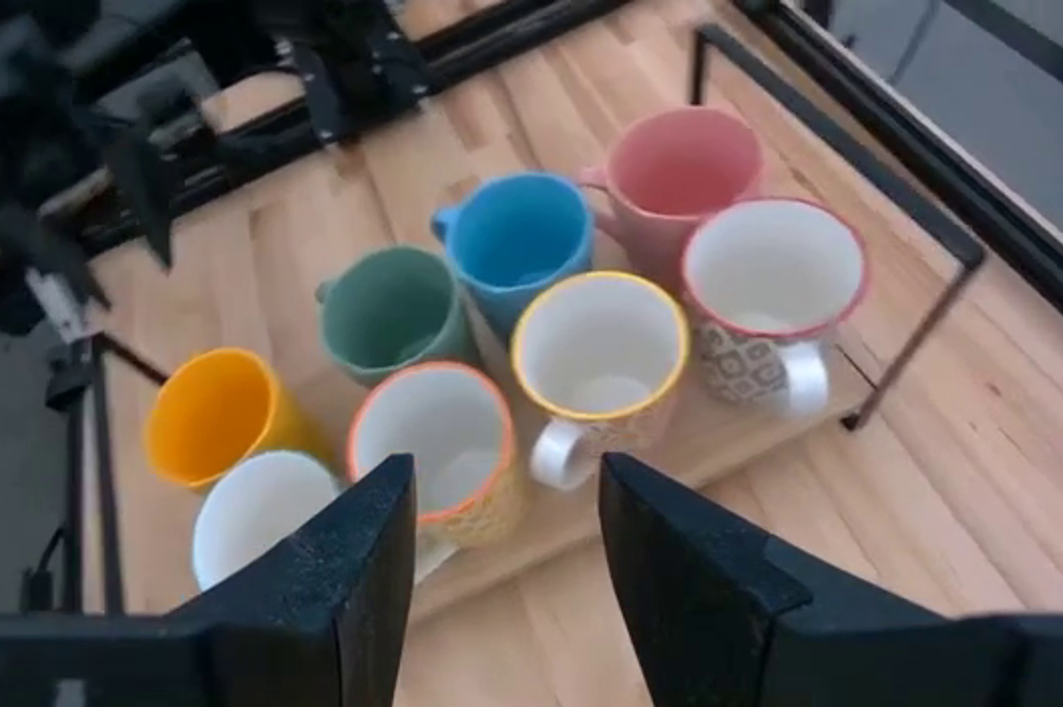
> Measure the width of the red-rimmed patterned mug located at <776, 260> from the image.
7.5 cm.
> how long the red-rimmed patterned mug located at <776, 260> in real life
11.5 cm.
